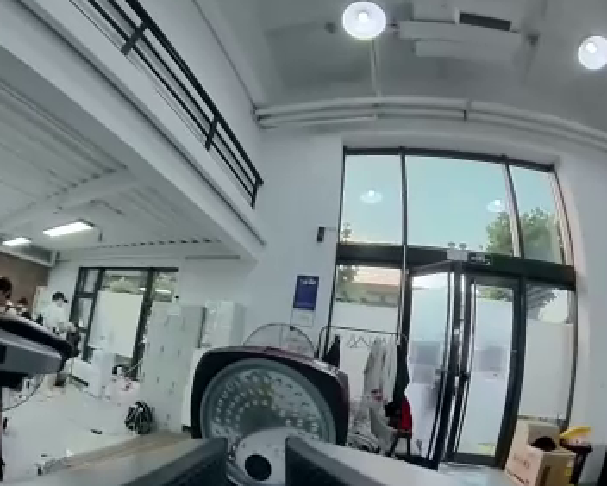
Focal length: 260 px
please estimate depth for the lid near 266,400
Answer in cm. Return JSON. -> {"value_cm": 34}
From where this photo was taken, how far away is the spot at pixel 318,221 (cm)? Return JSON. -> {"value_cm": 370}
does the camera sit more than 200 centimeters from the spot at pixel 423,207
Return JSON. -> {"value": true}
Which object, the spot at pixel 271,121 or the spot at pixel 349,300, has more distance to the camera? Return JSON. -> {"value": "spot at pixel 271,121"}
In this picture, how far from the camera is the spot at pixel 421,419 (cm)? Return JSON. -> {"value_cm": 264}
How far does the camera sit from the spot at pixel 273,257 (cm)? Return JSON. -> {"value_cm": 360}
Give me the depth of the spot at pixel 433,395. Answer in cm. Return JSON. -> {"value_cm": 274}
